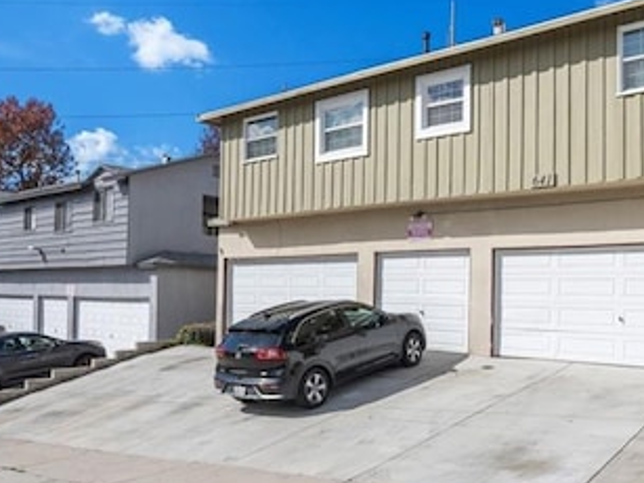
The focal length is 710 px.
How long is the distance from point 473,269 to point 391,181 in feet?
8.42

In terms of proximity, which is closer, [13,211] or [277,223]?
[277,223]

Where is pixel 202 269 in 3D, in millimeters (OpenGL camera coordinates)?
(-3611, -936, -22517)

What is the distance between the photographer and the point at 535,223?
12.7m

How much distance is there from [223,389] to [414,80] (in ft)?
24.2

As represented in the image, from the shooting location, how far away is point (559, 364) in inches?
464

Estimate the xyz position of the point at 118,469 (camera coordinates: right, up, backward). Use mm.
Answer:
(-2524, -2866, -8968)

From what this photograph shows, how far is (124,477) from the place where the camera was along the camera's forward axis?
333 inches

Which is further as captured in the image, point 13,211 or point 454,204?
point 13,211

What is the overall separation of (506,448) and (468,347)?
580cm

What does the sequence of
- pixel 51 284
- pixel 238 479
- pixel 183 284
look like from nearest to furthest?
pixel 238 479
pixel 183 284
pixel 51 284

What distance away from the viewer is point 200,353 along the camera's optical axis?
57.4ft

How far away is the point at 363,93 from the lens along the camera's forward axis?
15.5 meters

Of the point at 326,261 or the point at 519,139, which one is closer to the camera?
the point at 519,139

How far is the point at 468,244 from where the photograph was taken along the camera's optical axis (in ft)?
44.5

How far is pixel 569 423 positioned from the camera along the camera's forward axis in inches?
324

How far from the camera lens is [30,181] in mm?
41821

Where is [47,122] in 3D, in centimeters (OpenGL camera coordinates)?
(-1492, 633, -4222)

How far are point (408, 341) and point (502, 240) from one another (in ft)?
8.56

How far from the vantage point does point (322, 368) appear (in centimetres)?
1113

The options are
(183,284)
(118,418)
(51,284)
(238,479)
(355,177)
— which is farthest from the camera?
(51,284)

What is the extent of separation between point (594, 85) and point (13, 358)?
14.3m

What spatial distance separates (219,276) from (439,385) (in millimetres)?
8598
